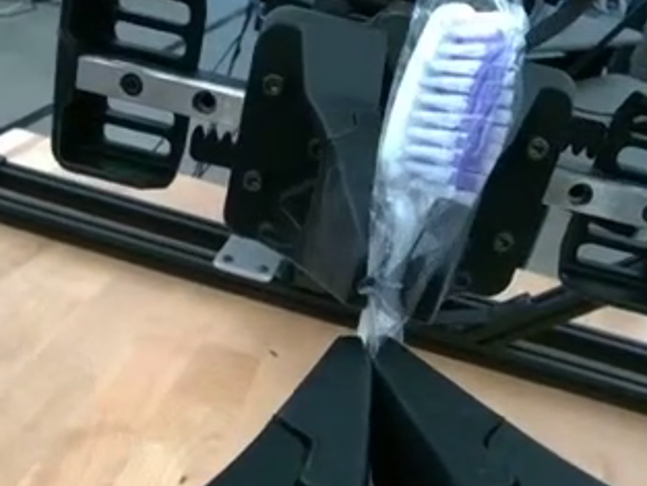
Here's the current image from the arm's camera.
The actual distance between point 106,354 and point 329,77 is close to 36.4 cm.
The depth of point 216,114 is 17.5 cm.
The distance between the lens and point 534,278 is 65.8 cm.
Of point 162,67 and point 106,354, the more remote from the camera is point 106,354.
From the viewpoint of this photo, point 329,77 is 14.1 cm away.
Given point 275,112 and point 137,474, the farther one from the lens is point 137,474.
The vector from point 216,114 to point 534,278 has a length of 54.0 cm.
